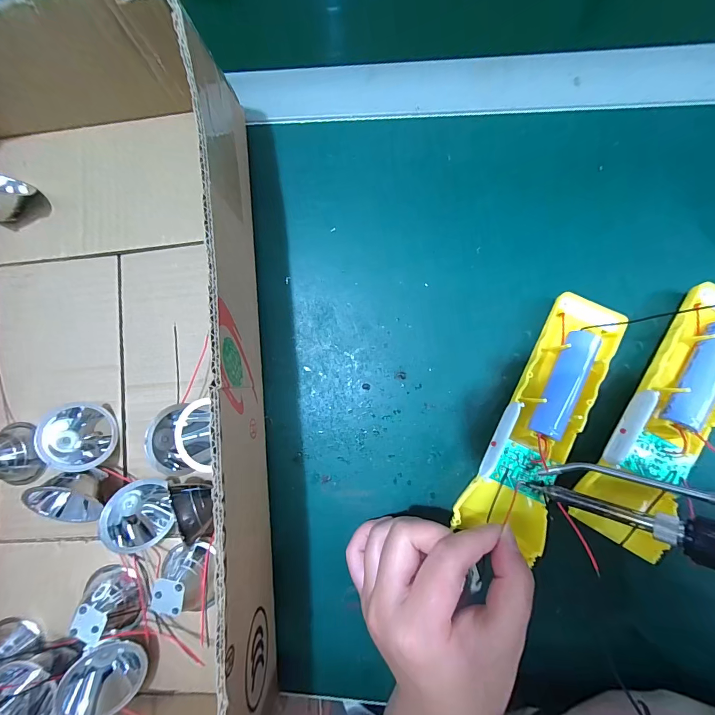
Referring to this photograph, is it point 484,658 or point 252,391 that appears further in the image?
point 252,391

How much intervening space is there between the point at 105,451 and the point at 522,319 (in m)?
0.303

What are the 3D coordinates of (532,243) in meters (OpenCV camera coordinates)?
(0.120, -0.079, 0.239)

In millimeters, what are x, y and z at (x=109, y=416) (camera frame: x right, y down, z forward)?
(-177, 42, 248)

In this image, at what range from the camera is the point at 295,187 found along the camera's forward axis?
0.842ft

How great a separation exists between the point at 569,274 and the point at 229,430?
0.237 meters

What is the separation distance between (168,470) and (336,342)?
13.5 cm

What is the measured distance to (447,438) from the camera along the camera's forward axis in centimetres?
23.7

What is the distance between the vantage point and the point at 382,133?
0.829 feet

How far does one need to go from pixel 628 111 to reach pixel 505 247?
0.404 ft

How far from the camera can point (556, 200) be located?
0.238 meters

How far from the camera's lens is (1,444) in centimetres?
23.6

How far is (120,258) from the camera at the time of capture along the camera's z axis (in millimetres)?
260

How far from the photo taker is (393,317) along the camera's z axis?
246 mm

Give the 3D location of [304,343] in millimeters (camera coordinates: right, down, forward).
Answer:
(-38, -10, 250)

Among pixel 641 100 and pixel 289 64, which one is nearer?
pixel 641 100

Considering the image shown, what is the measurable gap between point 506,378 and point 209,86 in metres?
0.253

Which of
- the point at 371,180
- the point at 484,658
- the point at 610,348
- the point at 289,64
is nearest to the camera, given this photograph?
the point at 484,658

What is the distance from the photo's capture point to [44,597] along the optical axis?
14.12 inches

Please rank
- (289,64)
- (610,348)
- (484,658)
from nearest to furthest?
(484,658) → (610,348) → (289,64)

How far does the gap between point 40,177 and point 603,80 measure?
411 millimetres

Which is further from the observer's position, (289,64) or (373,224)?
(289,64)

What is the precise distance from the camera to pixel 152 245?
24.8cm
